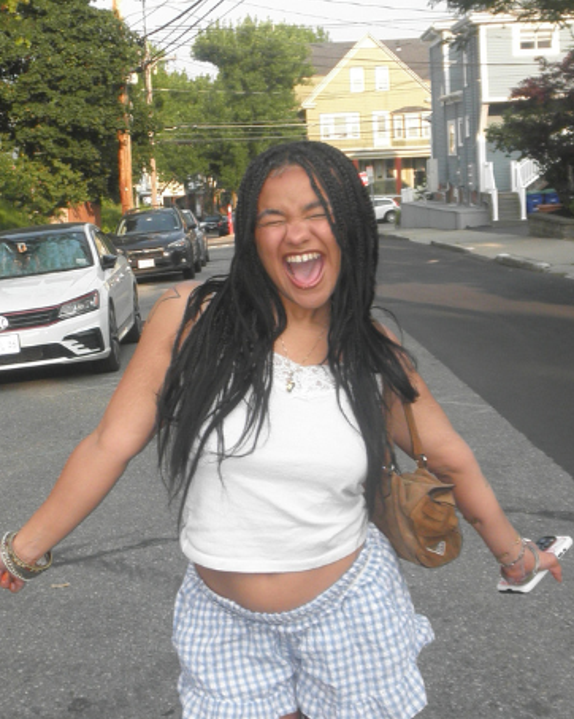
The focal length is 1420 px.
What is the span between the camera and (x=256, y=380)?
261 cm

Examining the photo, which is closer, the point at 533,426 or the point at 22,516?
the point at 22,516

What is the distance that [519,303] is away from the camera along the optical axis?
19453mm

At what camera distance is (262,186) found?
106 inches

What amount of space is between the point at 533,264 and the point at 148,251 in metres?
7.88

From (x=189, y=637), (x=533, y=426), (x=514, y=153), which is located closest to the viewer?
(x=189, y=637)

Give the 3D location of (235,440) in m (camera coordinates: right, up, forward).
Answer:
(-0.09, -0.15, 2.58)

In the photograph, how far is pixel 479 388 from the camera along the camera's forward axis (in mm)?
11680

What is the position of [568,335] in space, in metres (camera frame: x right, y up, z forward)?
(2.97, 0.25, 15.30)

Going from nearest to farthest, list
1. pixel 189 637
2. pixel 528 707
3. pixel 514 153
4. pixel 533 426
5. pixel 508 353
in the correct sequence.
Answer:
pixel 189 637 < pixel 528 707 < pixel 533 426 < pixel 508 353 < pixel 514 153

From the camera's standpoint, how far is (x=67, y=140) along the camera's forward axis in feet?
139

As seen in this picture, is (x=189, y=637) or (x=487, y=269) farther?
(x=487, y=269)

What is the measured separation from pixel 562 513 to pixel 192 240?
24749 millimetres

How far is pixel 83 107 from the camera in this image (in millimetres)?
41846

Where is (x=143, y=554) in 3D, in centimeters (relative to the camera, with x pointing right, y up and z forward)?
(-70, -95, 686)

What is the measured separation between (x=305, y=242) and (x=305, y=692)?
84cm

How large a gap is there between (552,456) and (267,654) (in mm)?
6396

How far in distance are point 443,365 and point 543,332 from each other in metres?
2.87

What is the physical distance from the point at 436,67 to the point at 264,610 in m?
60.2

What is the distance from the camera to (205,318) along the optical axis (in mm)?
2705

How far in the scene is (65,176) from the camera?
42835 millimetres

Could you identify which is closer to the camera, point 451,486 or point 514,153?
point 451,486

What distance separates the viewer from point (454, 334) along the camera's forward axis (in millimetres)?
15821
